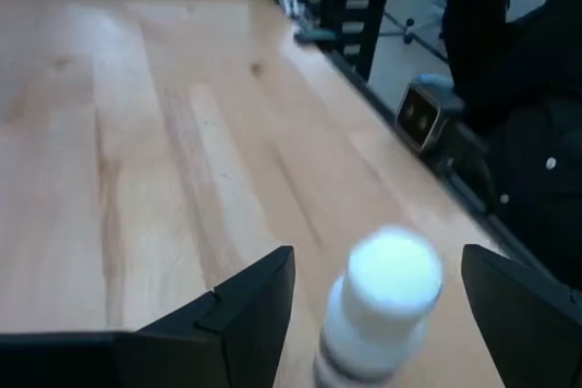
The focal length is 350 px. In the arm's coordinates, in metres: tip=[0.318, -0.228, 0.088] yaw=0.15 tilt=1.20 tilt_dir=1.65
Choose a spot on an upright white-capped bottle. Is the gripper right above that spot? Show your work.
Upright white-capped bottle: at (380, 295)
Spot straight below the gripper: (376, 257)
Gap right in the image ≈ 0.000 m
Gap up in the image ≈ -0.016 m
Image right, in the arm's axes = (cos(yaw), sin(yaw)) = (cos(0.15), sin(0.15)) = (0.989, 0.149)
Image up, in the arm's axes = (-sin(yaw), cos(yaw)) = (-0.149, 0.989)
Move = gap right × image right + gap up × image up = 0.000 × (0.989, 0.149) + (-0.016) × (-0.149, 0.989) = (0.002, -0.016) m
Goal = tip + move = (0.318, -0.228) + (0.002, -0.016) = (0.320, -0.244) m
Distance to move = √(0.002² + (-0.016)²) = 0.016 m
Lined up (within 0.02 m)? 0.016 < 0.02, so yes
